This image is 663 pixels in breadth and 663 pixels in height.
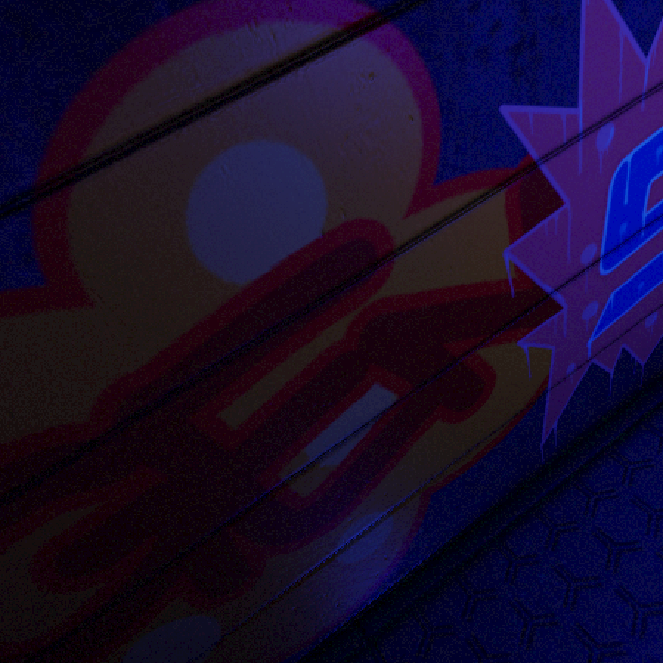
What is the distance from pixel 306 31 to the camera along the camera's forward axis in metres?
1.48

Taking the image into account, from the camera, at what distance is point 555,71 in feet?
6.69

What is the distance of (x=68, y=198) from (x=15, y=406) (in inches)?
29.8

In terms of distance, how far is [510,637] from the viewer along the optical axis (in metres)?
3.33

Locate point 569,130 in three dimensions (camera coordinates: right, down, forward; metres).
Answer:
(1.14, -0.96, 2.25)

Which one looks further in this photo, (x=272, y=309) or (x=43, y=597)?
(x=43, y=597)

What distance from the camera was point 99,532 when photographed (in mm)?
2052

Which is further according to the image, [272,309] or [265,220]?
[272,309]

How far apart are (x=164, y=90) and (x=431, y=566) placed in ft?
12.0

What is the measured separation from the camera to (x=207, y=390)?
1.97m

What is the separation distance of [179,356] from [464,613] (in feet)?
9.84

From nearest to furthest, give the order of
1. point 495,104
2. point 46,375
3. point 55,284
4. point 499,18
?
point 55,284 < point 46,375 < point 499,18 < point 495,104

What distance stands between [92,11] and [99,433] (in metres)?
1.40

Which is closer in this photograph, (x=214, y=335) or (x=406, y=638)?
(x=214, y=335)

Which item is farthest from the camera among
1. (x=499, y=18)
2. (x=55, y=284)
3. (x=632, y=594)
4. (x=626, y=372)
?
(x=626, y=372)

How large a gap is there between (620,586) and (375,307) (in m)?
2.81

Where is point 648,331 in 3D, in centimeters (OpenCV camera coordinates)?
(244, -1, 369)

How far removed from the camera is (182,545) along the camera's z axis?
2337mm

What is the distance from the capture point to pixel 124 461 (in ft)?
6.36

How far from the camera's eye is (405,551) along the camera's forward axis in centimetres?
348

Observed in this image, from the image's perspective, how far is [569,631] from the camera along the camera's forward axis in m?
3.25

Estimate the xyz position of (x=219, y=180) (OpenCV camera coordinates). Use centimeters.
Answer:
(-38, -51, 157)

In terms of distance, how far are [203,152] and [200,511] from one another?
1.65 metres
